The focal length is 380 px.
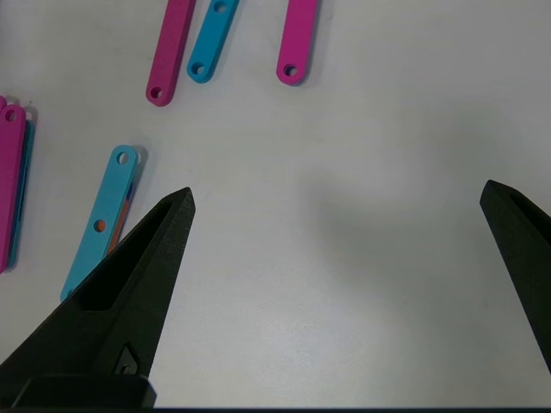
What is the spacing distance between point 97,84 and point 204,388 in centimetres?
24.0

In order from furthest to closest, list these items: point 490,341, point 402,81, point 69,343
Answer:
point 402,81, point 490,341, point 69,343

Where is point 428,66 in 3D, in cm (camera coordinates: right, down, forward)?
(10.4, -9.5, 24.6)

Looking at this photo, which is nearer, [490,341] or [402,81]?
[490,341]

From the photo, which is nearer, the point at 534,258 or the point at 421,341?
the point at 534,258

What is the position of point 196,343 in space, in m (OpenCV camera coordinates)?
(-0.052, 0.091, 0.252)

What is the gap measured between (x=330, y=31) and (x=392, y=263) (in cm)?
16.9

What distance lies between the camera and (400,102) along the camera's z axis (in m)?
0.247

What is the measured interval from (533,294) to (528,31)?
0.742 feet

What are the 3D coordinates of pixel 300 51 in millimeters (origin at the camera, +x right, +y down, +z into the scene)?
(18, -106, 256)

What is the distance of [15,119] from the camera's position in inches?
11.83

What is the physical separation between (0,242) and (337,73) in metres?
0.271

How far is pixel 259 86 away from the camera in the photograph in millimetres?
272

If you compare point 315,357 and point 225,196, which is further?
point 225,196

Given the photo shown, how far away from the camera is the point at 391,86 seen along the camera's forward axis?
0.819 ft

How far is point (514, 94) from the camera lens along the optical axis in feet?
0.755

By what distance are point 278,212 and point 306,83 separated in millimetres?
94

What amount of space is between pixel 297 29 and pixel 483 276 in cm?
20.4

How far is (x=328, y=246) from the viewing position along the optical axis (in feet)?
0.795

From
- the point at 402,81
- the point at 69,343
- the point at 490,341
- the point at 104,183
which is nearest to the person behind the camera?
the point at 69,343

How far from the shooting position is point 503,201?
102mm

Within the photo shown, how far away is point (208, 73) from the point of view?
277mm

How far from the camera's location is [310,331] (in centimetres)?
23.6
